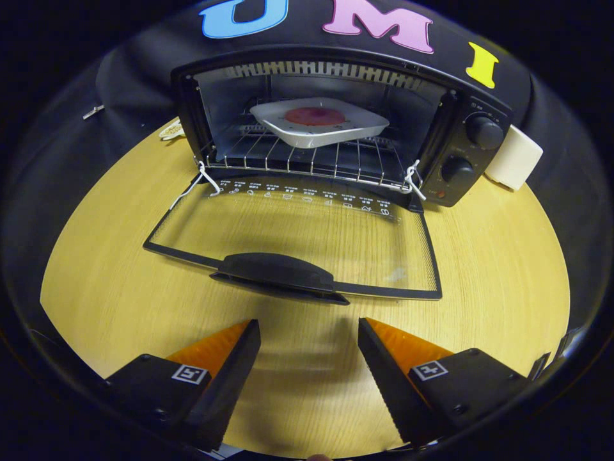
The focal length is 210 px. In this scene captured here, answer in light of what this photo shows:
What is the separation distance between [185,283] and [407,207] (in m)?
0.25

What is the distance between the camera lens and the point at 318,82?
0.900ft

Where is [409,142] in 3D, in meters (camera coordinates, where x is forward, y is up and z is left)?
(0.215, 0.126, -0.125)

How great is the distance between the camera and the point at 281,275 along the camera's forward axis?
141mm

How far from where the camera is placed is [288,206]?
9.50 inches

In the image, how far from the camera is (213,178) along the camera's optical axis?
0.23m

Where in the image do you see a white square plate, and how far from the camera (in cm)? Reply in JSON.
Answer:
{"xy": [320, 131], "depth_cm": 19.9}

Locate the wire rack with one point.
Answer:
(291,160)

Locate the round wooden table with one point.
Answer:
(106, 282)

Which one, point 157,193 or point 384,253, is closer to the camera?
point 384,253

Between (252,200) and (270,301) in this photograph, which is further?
(252,200)

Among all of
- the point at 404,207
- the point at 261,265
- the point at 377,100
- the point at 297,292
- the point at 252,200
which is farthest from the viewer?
the point at 377,100

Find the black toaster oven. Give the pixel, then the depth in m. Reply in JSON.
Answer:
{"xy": [458, 150], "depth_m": 0.155}

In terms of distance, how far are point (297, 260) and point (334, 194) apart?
0.14 metres

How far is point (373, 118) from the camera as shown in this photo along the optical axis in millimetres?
229

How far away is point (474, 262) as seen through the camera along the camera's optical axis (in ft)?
0.66

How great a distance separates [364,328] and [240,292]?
0.12 meters

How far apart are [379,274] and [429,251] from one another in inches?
2.27

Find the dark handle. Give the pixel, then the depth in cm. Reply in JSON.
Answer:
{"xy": [279, 272], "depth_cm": 14.3}

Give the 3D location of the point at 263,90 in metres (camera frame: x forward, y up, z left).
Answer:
(0.292, 0.292, 0.080)

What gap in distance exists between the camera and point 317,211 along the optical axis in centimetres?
23.8

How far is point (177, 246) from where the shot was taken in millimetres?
206
